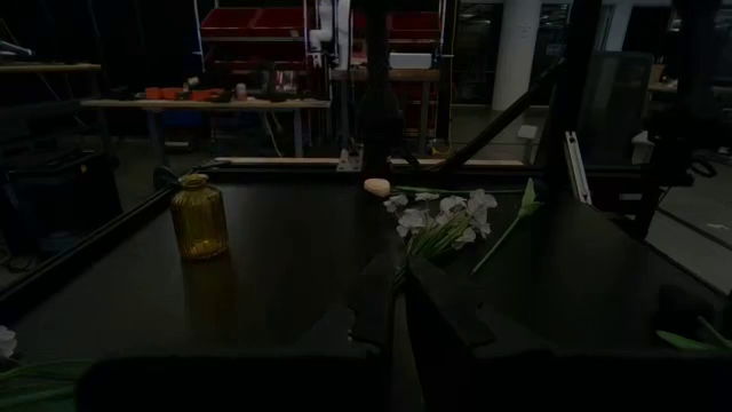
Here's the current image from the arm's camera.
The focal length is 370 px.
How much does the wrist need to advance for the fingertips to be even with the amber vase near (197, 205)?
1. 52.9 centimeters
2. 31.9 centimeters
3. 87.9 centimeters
2

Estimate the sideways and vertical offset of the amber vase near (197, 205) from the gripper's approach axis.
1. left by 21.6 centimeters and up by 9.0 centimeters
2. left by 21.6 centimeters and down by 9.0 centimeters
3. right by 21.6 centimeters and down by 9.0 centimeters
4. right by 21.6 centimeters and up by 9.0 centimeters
2

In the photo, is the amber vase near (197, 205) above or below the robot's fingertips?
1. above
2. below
1

